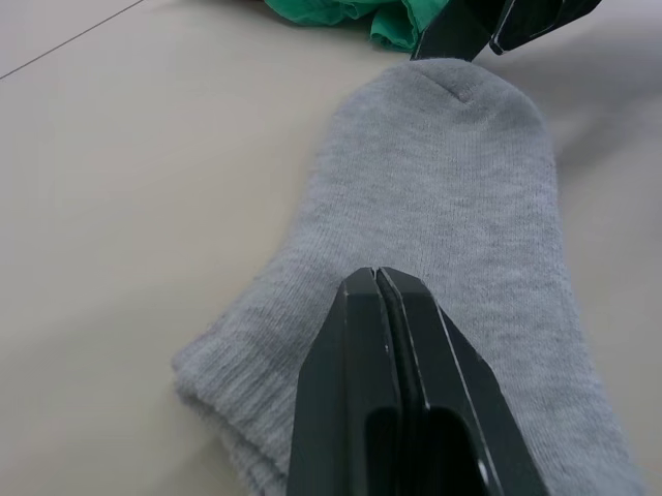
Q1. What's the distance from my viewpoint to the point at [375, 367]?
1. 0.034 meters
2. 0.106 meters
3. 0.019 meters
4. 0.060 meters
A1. 4.

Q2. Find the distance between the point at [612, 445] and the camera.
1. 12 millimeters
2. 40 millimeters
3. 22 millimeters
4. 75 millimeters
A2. 4.

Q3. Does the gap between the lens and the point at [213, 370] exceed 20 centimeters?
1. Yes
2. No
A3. 2.

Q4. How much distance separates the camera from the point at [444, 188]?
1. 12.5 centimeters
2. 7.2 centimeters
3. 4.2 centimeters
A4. 1.

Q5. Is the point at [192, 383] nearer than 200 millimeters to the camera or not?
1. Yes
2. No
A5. 1.

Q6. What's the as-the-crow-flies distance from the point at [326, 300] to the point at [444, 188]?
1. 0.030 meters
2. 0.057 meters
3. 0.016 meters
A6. 2.

